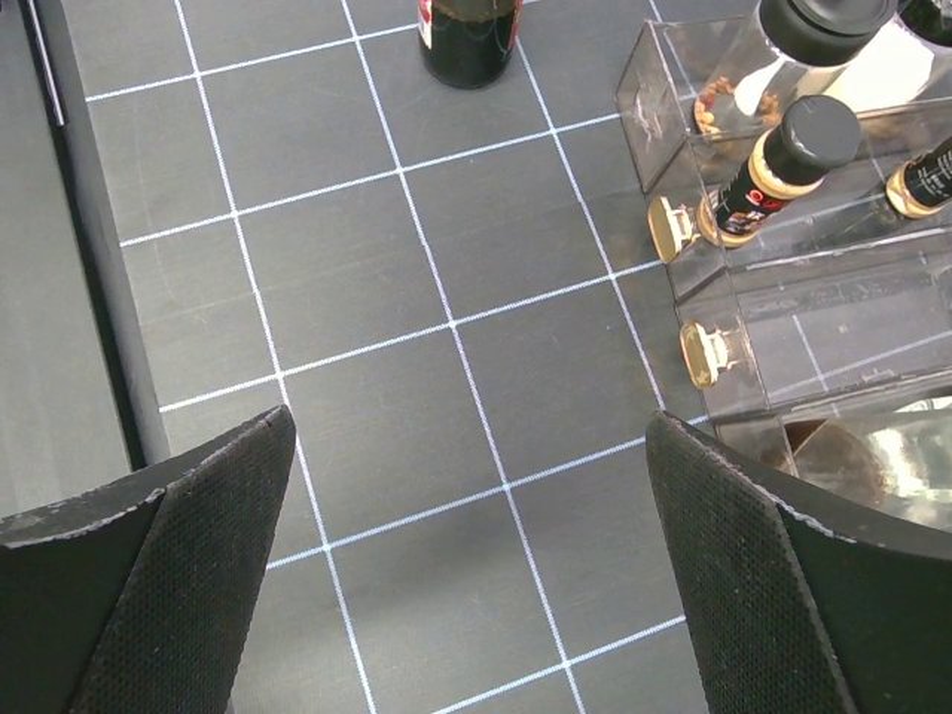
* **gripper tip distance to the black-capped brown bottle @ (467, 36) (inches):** 11
